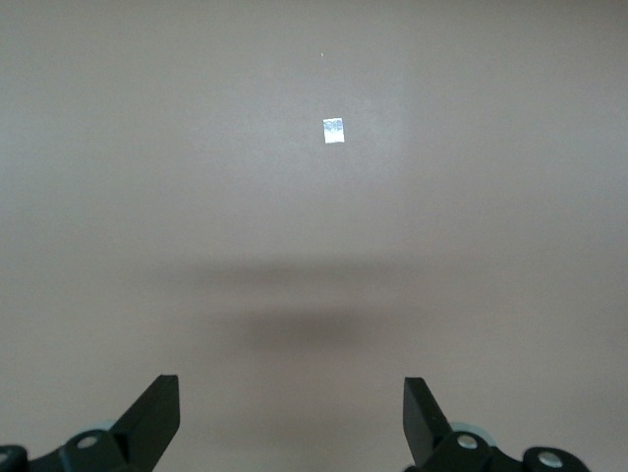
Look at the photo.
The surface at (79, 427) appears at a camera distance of 529 mm.
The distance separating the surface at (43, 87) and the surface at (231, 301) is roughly 359 mm.
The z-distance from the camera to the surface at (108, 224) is 499 mm.
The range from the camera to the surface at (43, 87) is 478 mm.
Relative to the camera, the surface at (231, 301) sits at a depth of 511 mm.
